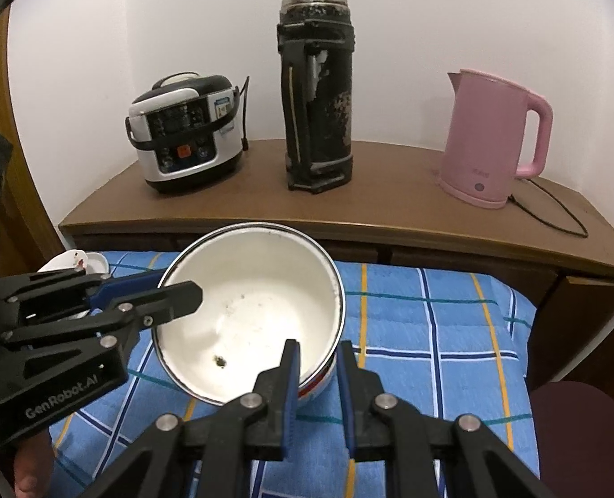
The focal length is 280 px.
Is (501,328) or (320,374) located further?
(501,328)

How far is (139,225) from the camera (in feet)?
1.383

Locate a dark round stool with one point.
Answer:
[588,443]

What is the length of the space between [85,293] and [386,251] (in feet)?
1.184

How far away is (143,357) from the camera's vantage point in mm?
260

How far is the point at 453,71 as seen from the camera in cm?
49.8

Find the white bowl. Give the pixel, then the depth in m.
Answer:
(256, 309), 0.185 m

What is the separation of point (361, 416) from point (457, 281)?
1.055 feet

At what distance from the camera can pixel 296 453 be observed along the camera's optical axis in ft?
0.605

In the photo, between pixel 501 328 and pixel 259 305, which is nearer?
pixel 259 305

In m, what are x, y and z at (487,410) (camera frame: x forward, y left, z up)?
(0.194, -0.181, -0.155)

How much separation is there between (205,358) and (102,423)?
0.656 feet

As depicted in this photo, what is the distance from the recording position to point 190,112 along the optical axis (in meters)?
0.386

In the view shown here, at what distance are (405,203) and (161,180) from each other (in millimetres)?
421

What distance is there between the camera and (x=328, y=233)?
1.233ft

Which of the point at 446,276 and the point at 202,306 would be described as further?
the point at 446,276

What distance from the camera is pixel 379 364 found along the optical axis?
25.0cm

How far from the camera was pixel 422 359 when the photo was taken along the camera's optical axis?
25.1 centimetres

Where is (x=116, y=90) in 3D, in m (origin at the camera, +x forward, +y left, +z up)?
(0.561, 0.556, 0.485)
